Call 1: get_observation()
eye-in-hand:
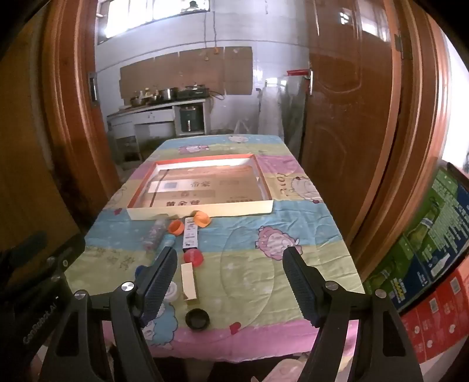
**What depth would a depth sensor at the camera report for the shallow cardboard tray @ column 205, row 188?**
16.7 inches

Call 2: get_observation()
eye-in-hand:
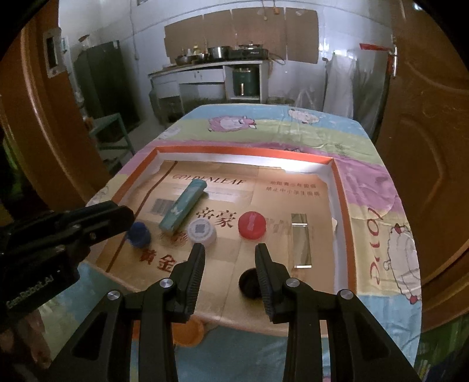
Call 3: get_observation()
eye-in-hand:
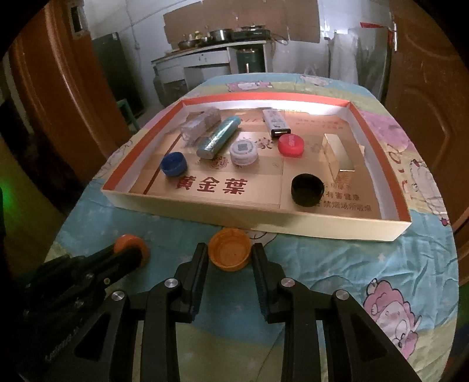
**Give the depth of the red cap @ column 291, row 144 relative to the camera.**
7.1 inches

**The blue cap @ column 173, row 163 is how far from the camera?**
7.6 inches

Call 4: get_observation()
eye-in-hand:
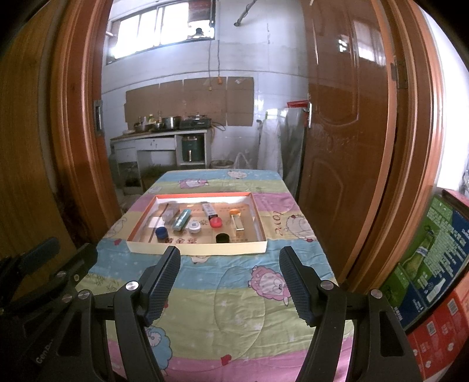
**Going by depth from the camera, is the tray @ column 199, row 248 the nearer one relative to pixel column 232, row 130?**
yes

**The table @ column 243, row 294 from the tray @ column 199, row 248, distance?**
4.9 inches

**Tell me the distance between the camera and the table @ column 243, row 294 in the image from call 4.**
10.8 inches

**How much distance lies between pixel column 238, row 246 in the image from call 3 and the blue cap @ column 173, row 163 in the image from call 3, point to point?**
4.8 inches

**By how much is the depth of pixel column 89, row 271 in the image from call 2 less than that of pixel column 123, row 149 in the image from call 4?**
65.1 inches

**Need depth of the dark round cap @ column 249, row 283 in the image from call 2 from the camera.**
5.9 inches

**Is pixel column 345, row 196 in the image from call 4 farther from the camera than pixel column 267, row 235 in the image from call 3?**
yes

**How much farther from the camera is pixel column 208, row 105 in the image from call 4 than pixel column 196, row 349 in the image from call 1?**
74.6 inches

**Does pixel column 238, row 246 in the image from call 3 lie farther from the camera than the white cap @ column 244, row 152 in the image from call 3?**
no

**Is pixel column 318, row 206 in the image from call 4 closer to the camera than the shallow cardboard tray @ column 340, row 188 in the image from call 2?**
no

